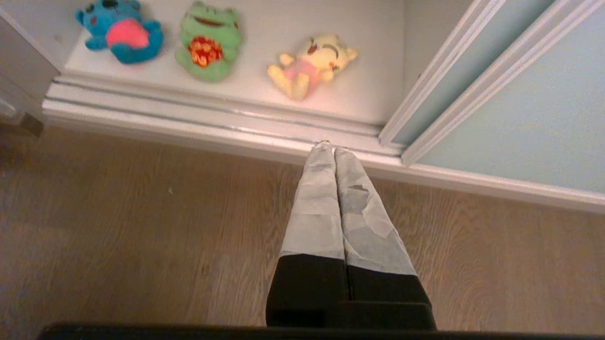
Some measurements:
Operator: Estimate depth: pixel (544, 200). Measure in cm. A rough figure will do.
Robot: 72 cm, roughly.
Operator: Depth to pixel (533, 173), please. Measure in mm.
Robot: 608 mm, roughly.
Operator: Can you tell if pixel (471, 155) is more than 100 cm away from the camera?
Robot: No.
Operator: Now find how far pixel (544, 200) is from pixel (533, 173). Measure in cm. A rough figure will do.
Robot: Around 17 cm, point to point.
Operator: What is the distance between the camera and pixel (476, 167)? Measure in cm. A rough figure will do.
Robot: It's about 62 cm away.
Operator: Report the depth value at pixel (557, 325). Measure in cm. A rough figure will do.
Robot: Estimated at 65 cm.
